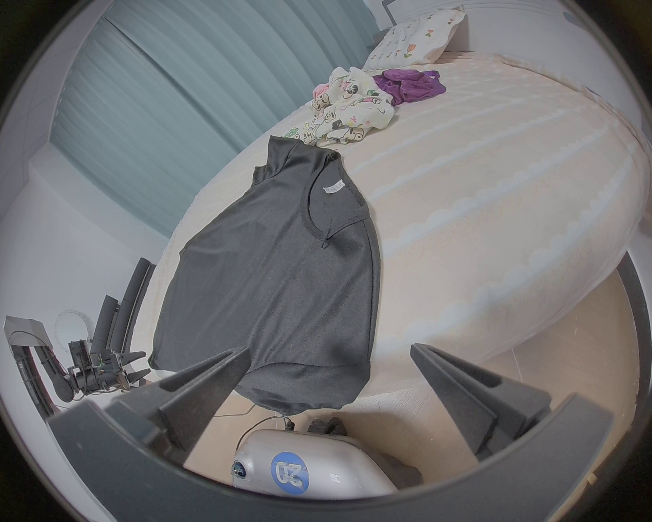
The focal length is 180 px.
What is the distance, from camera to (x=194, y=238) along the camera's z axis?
50.5 centimetres

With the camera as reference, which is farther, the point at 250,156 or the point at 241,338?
the point at 250,156

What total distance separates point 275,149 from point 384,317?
1.501 ft

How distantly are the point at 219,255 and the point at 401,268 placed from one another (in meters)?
0.342

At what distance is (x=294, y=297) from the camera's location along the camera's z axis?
0.179 m

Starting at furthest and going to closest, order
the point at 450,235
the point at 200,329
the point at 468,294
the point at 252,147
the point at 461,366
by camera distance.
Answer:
the point at 252,147 > the point at 200,329 > the point at 450,235 > the point at 468,294 > the point at 461,366

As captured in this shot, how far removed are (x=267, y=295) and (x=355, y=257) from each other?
0.112 m

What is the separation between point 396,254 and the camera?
0.488 ft

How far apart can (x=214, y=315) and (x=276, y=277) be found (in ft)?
0.442

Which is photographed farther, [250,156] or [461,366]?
[250,156]

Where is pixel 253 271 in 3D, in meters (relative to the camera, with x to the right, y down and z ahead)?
(-0.100, 0.014, 0.234)

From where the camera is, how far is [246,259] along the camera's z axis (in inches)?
10.38

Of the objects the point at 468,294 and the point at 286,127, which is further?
the point at 286,127

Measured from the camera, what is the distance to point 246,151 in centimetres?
95.0

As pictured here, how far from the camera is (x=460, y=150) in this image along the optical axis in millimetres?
163

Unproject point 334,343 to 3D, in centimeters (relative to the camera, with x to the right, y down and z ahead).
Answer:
(0.7, 6.9, 14.0)

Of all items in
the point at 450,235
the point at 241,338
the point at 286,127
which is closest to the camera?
the point at 450,235

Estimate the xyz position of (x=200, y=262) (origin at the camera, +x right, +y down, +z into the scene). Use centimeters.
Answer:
(-30.6, 0.2, 37.5)

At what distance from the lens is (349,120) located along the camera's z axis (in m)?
0.256

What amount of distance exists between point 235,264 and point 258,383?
7.22 inches

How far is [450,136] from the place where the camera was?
0.597ft

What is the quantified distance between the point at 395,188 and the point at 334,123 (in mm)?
209

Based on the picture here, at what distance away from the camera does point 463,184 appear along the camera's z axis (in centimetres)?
14.3
